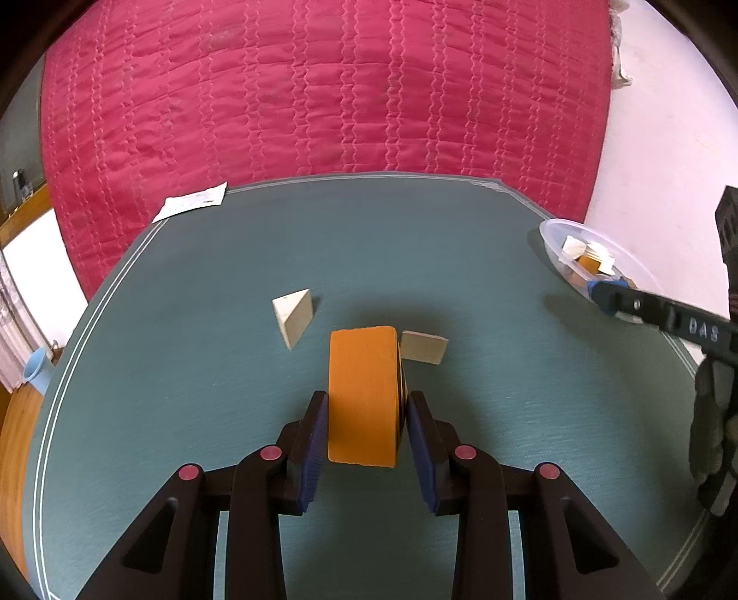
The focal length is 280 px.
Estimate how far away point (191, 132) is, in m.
0.403
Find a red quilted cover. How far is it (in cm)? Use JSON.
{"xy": [516, 117], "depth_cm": 52.1}
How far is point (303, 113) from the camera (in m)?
0.454
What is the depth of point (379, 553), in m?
0.107
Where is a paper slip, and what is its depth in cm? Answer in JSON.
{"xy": [211, 196], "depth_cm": 43.9}
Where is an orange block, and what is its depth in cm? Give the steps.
Position in the image: (367, 390)
Endpoints: (367, 465), (368, 327)
Size in pixels = √((368 - 367)² + (465 - 327)²) = 138 px
True size ≈ 5.8 cm
Distance = focal length × true size / size in pixels = 280 × 5.8 / 138 = 11.8 cm
